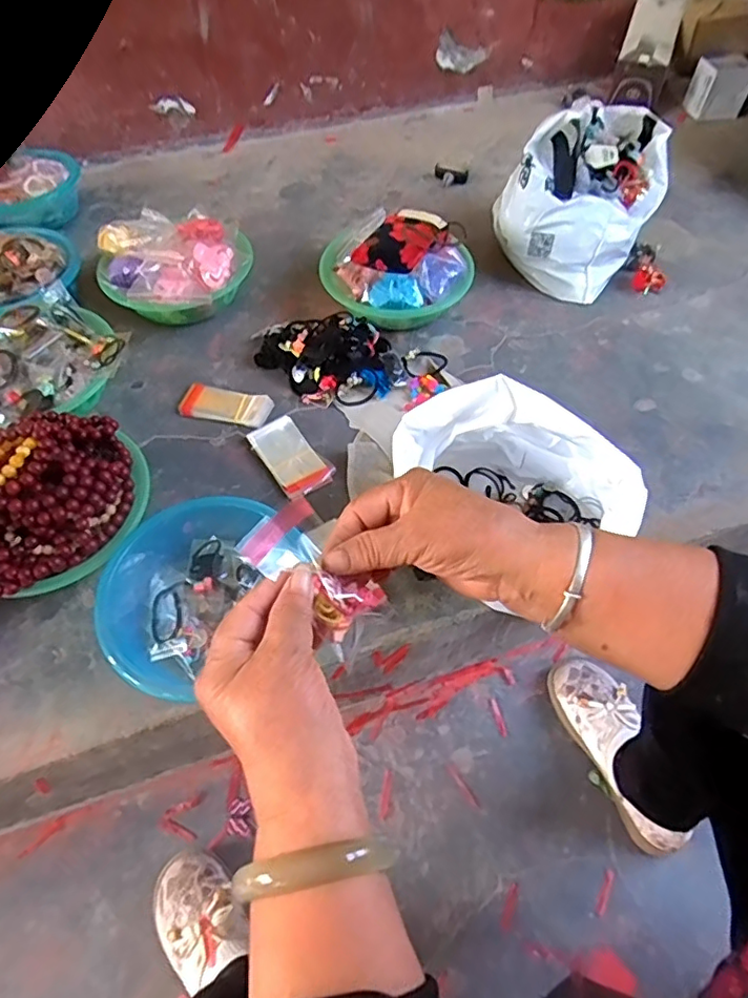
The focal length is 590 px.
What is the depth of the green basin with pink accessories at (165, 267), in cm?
95.4
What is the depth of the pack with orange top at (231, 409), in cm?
85.2
